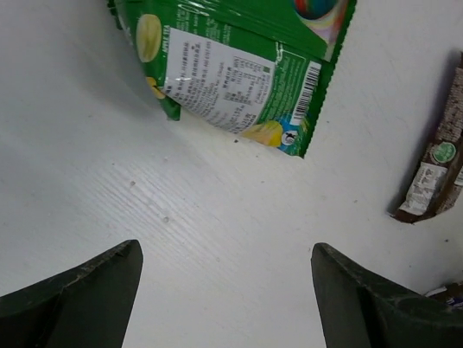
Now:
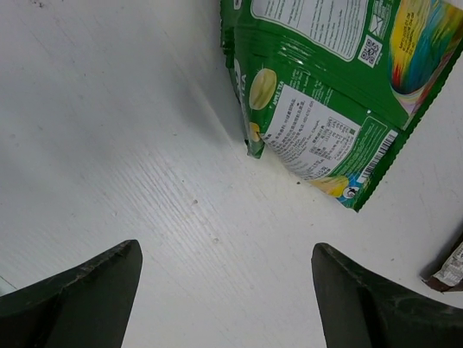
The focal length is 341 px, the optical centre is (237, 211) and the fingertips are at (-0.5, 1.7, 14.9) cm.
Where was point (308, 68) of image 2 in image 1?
[193, 5]
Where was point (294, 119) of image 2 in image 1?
[193, 65]
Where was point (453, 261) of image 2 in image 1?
[415, 189]
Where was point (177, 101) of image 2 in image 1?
[81, 79]
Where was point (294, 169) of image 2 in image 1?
[216, 122]
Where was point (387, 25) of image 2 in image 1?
out of view
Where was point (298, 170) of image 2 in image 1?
[222, 123]
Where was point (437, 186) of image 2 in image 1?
[381, 115]
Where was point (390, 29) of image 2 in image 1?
out of view
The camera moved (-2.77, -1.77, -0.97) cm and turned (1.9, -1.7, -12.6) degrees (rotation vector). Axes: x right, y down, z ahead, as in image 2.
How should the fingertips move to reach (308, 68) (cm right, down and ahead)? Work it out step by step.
Match in image 1: (193, 5)
Lens distortion: small
Corrected for the turn = (193, 5) rotated by (-1.9, 1.7, 12.6) degrees = (248, 17)
Shift in x = 248 - 308 = -60 px
Pixels from centre = 248 - 237 = 11 px
Depth = (focal length * move right - pixels from centre * move ahead) / shift = (341 * (-2.77) - 11 * (-0.97)) / (-60) = (-944.57 - (-10.67)) / (-60) = -933.9 / (-60) = 15.6 cm
Right of the camera = (x - centre x) * depth / focal length = (308 - 237) * 15.6 / 341 = 3.2 cm
Down from the camera = (y - centre y) * depth / focal length = (68 - 211) * 15.6 / 341 = -6.5 cm
From the fingertips = (right, down, depth) - fingertips = (3.2, -6.5, 15.6) - (-0.5, 1.7, 14.9) = (3.7, -8.2, 0.7) cm
Between the fingers? no
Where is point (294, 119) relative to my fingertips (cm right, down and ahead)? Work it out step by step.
Match in image 1: (193, 65)
Lens distortion: small
Corrected for the turn = (193, 65) rotated by (-1.9, 1.7, 12.6) degrees = (235, 74)
Shift in x = 235 - 294 = -59 px
Pixels from centre = 235 - 237 = -2 px
Depth = (focal length * move right - pixels from centre * move ahead) / shift = (341 * (-2.77) - (-2) * (-0.97)) / (-59) = (-944.57 - 1.94) / (-59) = -946.51 / (-59) = 16.0 cm
Right of the camera = (x - centre x) * depth / focal length = (294 - 237) * 16.0 / 341 = 2.7 cm
Down from the camera = (y - centre y) * depth / focal length = (119 - 211) * 16.0 / 341 = -4.3 cm
From the fingertips = (right, down, depth) - fingertips = (2.7, -4.3, 16.0) - (-0.5, 1.7, 14.9) = (3.2, -6.0, 1.1) cm
Between the fingers? no
